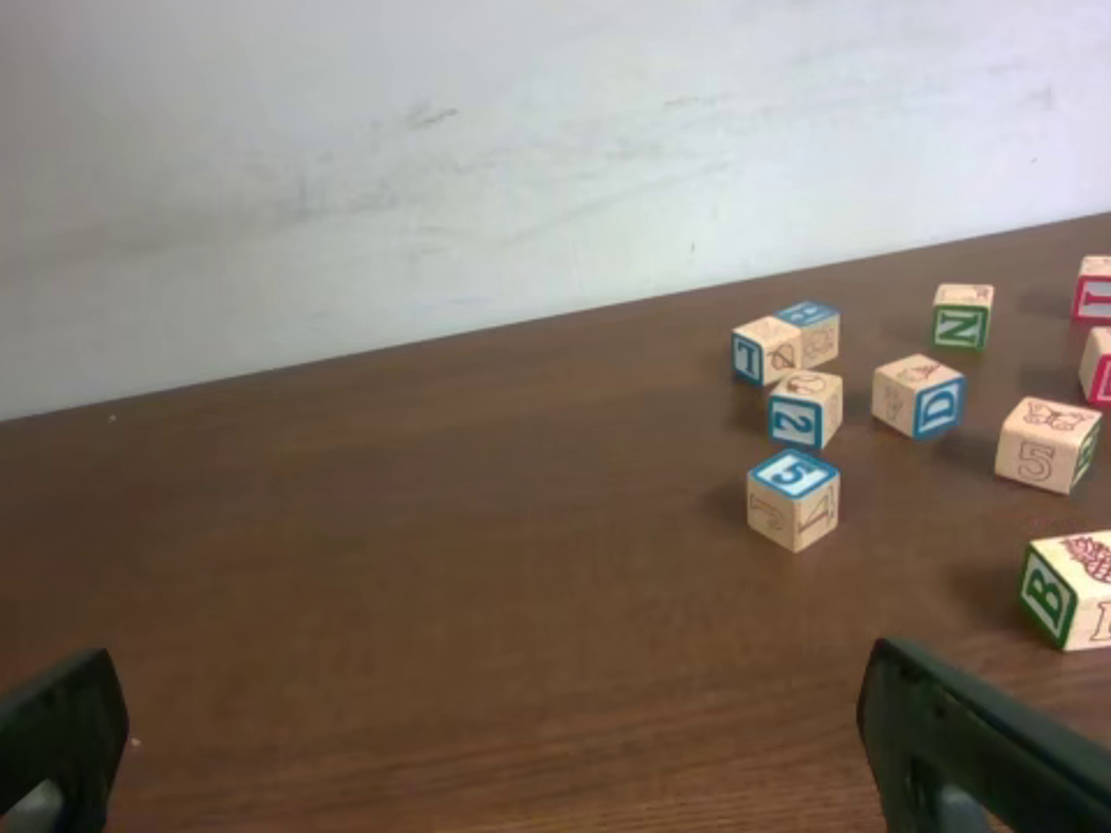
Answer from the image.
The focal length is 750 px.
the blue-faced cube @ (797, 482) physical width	4.5 cm
